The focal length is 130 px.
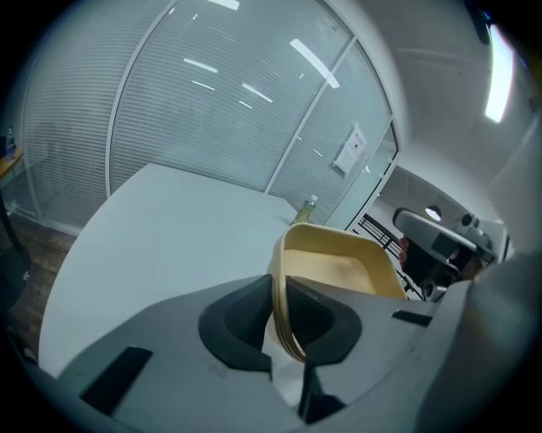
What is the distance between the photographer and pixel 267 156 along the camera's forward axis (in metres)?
0.823

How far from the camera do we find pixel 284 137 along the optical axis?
30.92 inches

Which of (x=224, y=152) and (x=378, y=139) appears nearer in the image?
(x=224, y=152)

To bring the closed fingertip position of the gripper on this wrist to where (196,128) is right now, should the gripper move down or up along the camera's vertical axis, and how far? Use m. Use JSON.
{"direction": "up", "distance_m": 0.516}

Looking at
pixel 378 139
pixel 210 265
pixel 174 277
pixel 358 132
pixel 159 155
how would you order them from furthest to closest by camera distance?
pixel 378 139, pixel 358 132, pixel 159 155, pixel 210 265, pixel 174 277

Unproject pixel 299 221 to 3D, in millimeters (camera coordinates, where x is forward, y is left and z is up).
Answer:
(658, -138, -32)

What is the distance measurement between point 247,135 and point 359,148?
117.0 centimetres

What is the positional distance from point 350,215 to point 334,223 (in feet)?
1.164

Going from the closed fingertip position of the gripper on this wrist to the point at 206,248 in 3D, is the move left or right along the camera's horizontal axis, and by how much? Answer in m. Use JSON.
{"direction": "left", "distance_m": 0.196}

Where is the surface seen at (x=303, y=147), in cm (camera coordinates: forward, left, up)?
(88.9, -23.2, 51.2)

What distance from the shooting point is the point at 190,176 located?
616mm

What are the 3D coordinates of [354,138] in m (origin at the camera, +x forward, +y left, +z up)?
(1.007, -0.790, 0.747)

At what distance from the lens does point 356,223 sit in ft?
6.766

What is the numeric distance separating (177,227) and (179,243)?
68 millimetres

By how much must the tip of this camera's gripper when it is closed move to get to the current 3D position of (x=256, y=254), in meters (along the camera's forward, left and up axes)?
(0.298, 0.063, -0.076)

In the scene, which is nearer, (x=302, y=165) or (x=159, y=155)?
(x=159, y=155)

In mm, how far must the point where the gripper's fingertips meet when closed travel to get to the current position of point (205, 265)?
260

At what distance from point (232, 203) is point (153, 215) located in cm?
34.6

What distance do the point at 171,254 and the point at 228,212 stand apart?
29.6 cm

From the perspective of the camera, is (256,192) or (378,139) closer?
(256,192)

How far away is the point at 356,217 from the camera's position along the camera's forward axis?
199.7 cm

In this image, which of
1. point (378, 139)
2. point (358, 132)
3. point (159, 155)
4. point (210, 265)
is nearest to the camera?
point (210, 265)

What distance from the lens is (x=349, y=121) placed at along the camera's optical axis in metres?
0.878

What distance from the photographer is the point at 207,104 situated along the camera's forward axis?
0.489 m

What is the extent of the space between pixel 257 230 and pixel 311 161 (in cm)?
79.0

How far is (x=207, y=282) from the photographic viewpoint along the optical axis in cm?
25.5

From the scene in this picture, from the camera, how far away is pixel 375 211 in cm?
533.8
